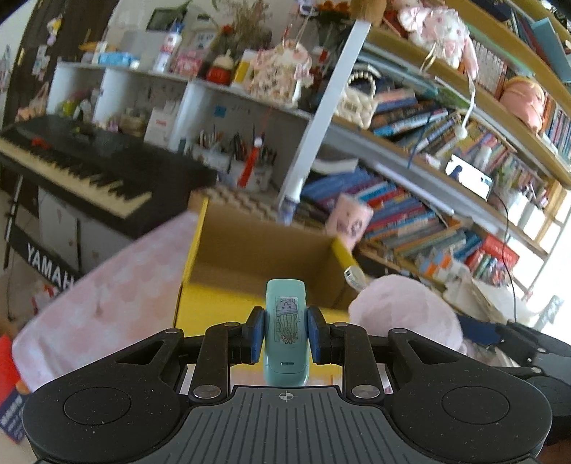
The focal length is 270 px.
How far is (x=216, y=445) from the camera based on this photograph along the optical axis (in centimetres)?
4.0

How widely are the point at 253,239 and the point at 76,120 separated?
940 mm

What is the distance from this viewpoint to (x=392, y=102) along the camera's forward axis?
0.646m

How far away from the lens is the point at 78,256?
0.963 m

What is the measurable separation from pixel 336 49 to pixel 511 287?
1.024 metres

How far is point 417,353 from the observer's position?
0.257ft

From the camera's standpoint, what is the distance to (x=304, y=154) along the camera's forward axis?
0.668 metres

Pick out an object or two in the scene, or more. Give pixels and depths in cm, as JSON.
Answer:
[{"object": "black keyboard piano", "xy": [80, 164], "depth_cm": 55.6}, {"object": "plush toy", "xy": [402, 316], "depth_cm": 15.8}, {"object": "teal stapler", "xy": [285, 331], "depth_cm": 12.9}, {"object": "pink patterned tablecloth", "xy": [105, 291], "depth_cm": 30.1}]

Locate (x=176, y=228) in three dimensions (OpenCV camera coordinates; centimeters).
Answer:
(-22.0, -0.8, 51.8)

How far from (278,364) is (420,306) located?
4.08 inches

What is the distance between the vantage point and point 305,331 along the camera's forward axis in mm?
129

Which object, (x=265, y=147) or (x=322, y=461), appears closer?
(x=322, y=461)

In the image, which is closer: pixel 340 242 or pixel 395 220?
pixel 340 242

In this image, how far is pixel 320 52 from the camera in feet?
2.193

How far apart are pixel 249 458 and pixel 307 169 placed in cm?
67.9

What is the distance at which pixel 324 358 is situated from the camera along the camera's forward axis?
0.302 ft

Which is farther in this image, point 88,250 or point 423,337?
point 88,250

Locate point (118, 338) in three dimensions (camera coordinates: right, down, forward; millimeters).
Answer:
(-194, 120, 252)
